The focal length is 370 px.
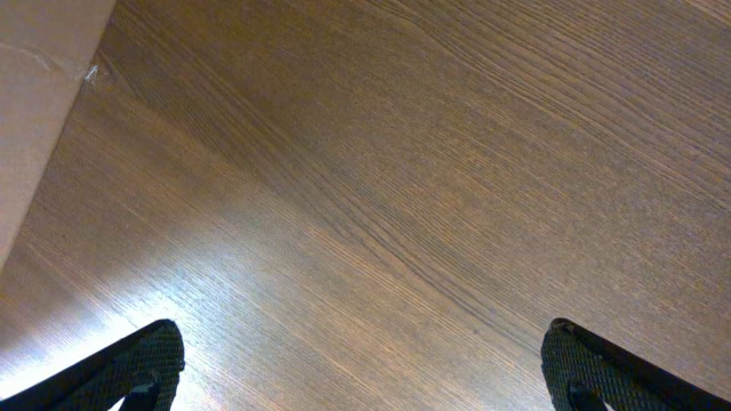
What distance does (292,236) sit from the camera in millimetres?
328

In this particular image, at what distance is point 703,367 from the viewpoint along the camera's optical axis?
272 millimetres

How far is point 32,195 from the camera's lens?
38.4 centimetres

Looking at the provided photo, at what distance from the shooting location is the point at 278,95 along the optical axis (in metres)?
0.320

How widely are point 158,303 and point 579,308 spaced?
381mm

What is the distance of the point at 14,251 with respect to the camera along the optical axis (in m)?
0.397

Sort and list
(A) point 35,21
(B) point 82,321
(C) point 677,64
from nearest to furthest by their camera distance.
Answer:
(C) point 677,64 < (A) point 35,21 < (B) point 82,321

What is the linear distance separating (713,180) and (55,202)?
1.905 ft

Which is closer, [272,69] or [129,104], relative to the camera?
[272,69]

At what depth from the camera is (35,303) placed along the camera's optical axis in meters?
0.397

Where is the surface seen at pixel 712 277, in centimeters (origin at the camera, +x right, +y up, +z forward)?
(25.0, -5.2, 26.6)

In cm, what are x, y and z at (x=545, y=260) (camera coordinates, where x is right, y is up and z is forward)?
(13.9, -4.2, 28.8)

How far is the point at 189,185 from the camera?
13.60 inches

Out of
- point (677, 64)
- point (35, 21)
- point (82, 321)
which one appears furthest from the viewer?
point (82, 321)

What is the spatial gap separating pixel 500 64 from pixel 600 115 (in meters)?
0.082

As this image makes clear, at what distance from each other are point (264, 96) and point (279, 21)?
0.211 ft

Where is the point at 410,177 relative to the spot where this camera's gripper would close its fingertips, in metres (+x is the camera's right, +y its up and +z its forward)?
(0.036, 0.057, 0.208)

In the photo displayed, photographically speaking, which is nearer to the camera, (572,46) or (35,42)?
(572,46)

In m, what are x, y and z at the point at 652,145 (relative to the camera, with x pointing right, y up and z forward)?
(0.207, 0.044, 0.266)

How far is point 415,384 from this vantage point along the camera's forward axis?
12.51 inches

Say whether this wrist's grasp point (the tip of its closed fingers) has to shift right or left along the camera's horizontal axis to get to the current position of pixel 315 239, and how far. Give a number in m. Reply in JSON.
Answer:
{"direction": "left", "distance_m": 0.044}

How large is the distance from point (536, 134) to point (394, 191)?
11.7cm

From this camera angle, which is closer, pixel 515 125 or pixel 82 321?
pixel 515 125

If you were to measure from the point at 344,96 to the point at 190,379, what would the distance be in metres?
0.312

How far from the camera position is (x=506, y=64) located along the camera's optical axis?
0.923 feet

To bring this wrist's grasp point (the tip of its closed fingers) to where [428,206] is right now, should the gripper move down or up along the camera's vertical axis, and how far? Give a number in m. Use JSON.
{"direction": "up", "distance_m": 0.034}

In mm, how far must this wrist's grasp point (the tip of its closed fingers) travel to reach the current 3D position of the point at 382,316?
232
